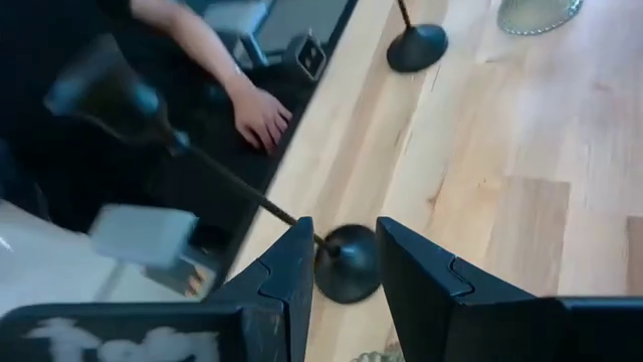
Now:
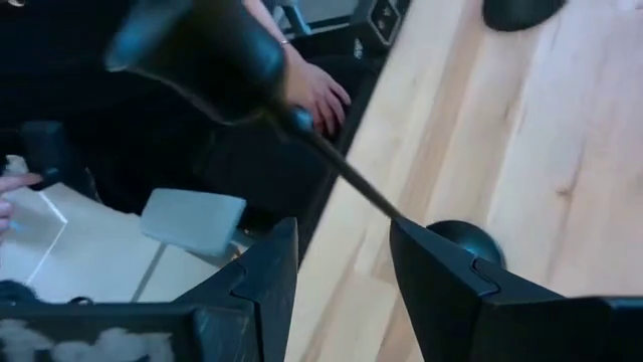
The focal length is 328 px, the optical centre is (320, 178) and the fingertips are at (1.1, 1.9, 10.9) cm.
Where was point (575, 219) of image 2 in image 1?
[437, 221]
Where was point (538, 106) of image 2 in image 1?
[419, 133]
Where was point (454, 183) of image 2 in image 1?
[358, 193]
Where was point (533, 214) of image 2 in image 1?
[410, 217]
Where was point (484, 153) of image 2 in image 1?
[380, 169]
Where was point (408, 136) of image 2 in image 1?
[325, 156]
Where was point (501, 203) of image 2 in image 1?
[389, 209]
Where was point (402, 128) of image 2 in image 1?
[321, 149]
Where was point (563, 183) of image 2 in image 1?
[431, 193]
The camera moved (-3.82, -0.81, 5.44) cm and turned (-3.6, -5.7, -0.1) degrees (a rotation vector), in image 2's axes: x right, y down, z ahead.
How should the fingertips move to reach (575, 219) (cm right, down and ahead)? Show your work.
Same point in image 1: (437, 221)
Lens distortion: small
Without the rotation = (437, 221) rotated by (3.6, 5.7, 0.1) degrees = (474, 202)
Parallax in x = 474 - 575 = -101 px
Pixels from centre = 474 - 320 = 154 px
Depth = (focal length * move right - pixels from centre * move ahead) / parallax = (328 * (-3.82) - 154 * 5.44) / (-101) = (-1252.96 - 837.76) / (-101) = -2090.72 / (-101) = 20.7 cm
Right of the camera: about 16.3 cm
Down from the camera: about 2.6 cm
From the fingertips = (right, down, depth) - fingertips = (16.3, 2.6, 20.7) - (1.1, 1.9, 10.9) = (15.2, 0.7, 9.8) cm
If I closed now, would that point be between the fingertips? no
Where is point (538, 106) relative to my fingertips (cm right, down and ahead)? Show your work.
Same point in image 1: (419, 133)
Lens distortion: small
Without the rotation = (419, 133) rotated by (3.6, 5.7, 0.1) degrees = (457, 110)
Parallax in x = 457 - 538 = -81 px
Pixels from centre = 457 - 320 = 137 px
Depth = (focal length * move right - pixels from centre * move ahead) / parallax = (328 * (-3.82) - 137 * 5.44) / (-81) = (-1252.96 - 745.28) / (-81) = -1998.24 / (-81) = 24.7 cm
Right of the camera: about 16.6 cm
Down from the camera: about -5.5 cm
From the fingertips = (right, down, depth) - fingertips = (16.6, -5.5, 24.7) - (1.1, 1.9, 10.9) = (15.5, -7.4, 13.8) cm
If I closed now, would that point be between the fingertips? no
